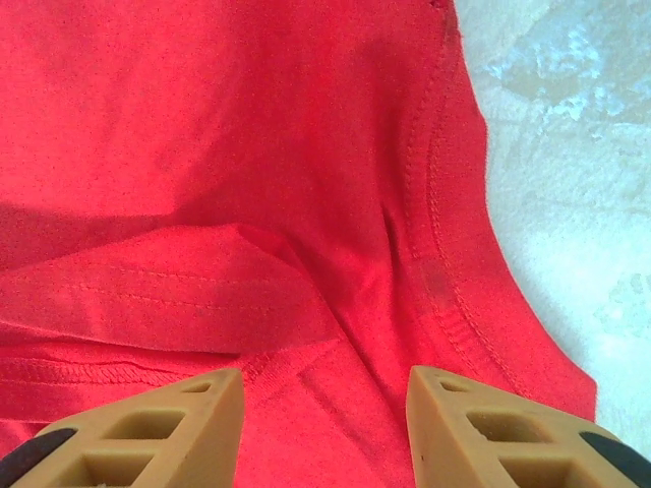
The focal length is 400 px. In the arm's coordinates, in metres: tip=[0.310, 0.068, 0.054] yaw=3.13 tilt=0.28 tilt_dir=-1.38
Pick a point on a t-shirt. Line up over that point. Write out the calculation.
T-shirt: at (253, 131)
Going straight down, the gripper lands at: (333, 324)
Gap right in the picture ≈ -0.025 m
Gap up in the picture ≈ 0.061 m
Picture right, in the arm's axes = (cos(yaw), sin(yaw)) = (cos(3.13), sin(3.13)) = (-1.000, 0.012)
Picture up, in the arm's axes = (-sin(yaw), cos(yaw)) = (-0.012, -1.000)
Move = gap right × picture right + gap up × picture up = -0.025 × (-1.000, 0.012) + 0.061 × (-0.012, -1.000) = (0.024, -0.061) m
Goal = tip + move = (0.310, 0.068) + (0.024, -0.061) = (0.334, 0.007) m
Length of the move = √(0.024² + (-0.061)²) = 0.066 m
Lined up already (within 0.02 m)? 0.066 ≥ 0.02, so no
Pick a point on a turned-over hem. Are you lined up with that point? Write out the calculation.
Turned-over hem: at (152, 289)
Going straight down, the gripper lands at: (333, 324)
Gap right in the picture ≈ -0.055 m
Gap up in the picture ≈ 0.014 m
Picture right, in the arm's axes = (cos(yaw), sin(yaw)) = (cos(3.13), sin(3.13)) = (-1.000, 0.012)
Picture up, in the arm's axes = (-sin(yaw), cos(yaw)) = (-0.012, -1.000)
Move = gap right × picture right + gap up × picture up = -0.055 × (-1.000, 0.012) + 0.014 × (-0.012, -1.000) = (0.055, -0.015) m
Goal = tip + move = (0.310, 0.068) + (0.055, -0.015) = (0.365, 0.053) m
Length of the move = √(0.055² + (-0.015)²) = 0.057 m
Lined up (within 0.02 m)? 0.057 ≥ 0.02, so no
